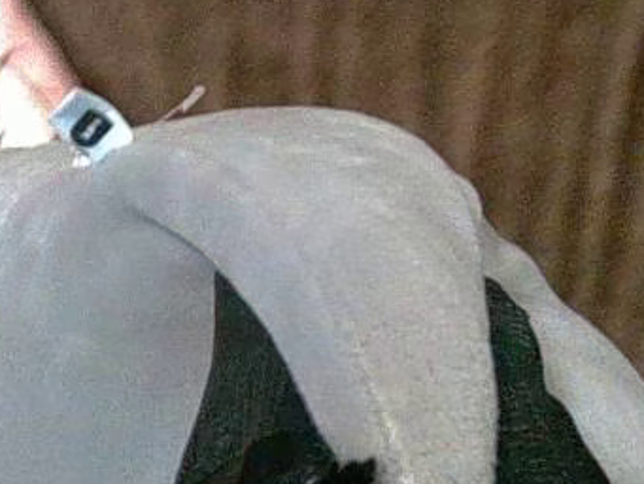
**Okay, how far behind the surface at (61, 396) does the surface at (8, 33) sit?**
277 millimetres.

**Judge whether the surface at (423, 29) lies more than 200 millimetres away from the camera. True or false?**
True.

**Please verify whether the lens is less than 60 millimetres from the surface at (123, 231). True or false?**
False.

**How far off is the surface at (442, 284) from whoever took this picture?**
66 millimetres.

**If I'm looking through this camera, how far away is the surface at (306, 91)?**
440 millimetres.

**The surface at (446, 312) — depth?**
65 millimetres.

